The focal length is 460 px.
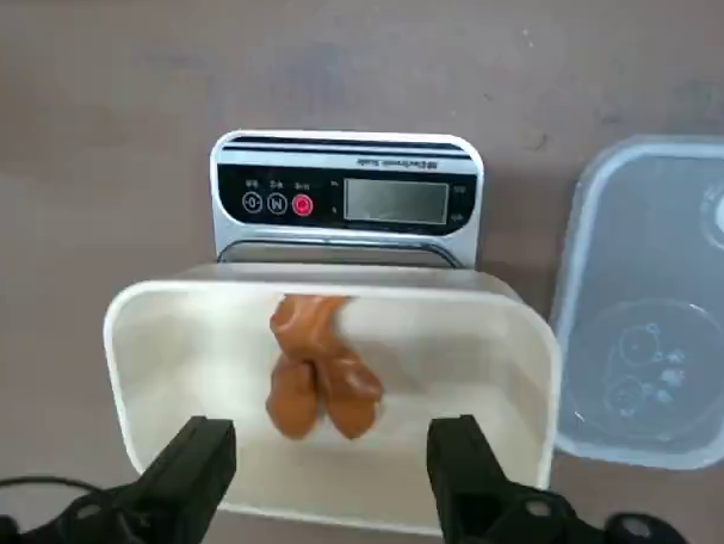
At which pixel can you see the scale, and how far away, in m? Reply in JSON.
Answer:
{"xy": [346, 198], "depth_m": 0.247}

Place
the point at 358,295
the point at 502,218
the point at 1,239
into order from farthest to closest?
the point at 1,239
the point at 502,218
the point at 358,295

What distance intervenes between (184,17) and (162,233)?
0.123 metres

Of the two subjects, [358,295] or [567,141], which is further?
[567,141]

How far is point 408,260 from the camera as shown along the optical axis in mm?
251

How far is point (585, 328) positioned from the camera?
0.866ft

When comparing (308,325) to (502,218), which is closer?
(308,325)

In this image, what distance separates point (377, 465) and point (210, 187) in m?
0.185

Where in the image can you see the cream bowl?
(456, 407)

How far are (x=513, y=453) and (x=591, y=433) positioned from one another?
0.316 feet

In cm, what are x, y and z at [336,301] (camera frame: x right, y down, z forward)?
(-1.2, 1.5, 23.0)

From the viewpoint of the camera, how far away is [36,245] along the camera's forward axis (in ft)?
1.002

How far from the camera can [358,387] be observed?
0.247 meters

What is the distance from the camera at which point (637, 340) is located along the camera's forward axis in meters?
0.262

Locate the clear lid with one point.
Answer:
[657, 304]

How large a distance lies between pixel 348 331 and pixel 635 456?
0.649 feet

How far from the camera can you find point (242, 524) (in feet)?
1.156

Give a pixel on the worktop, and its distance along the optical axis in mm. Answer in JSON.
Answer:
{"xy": [87, 146], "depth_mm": 279}

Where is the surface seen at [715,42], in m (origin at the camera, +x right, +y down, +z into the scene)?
(0.164, -0.107, 0.215)

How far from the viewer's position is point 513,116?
0.238 meters

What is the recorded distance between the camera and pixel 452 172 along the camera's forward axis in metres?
0.235
